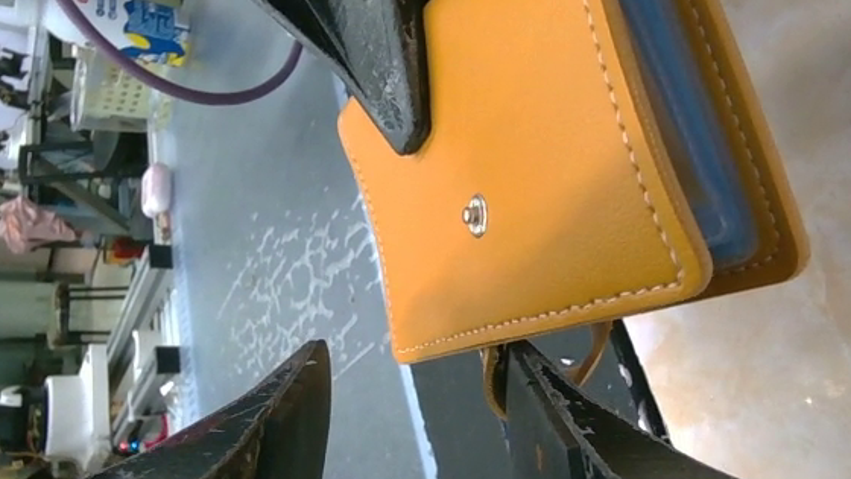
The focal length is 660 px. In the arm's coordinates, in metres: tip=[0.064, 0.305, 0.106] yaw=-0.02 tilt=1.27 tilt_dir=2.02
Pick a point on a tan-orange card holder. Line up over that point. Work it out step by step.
Tan-orange card holder: pixel (540, 239)
Where the gripper would land: (445, 354)
Offset right in the image ≈ 0.042 m
Offset up in the image ≈ 0.020 m
Image right, in the arm's axes = (cos(yaw), sin(yaw)) = (cos(-0.02), sin(-0.02)) = (1.000, -0.020)
Image up, in the arm's axes = (-sin(yaw), cos(yaw)) = (0.020, 1.000)
Move = offset right × image right + offset up × image up = 0.042 × (1.000, -0.020) + 0.020 × (0.020, 1.000) = (0.042, 0.019) m
Target = tip + move = (0.064, 0.305) + (0.042, 0.019) = (0.106, 0.324) m
Distance to move = √(0.042² + 0.019²) = 0.046 m
Lined up before the move (within 0.02 m)? 0.046 ≥ 0.02, so no
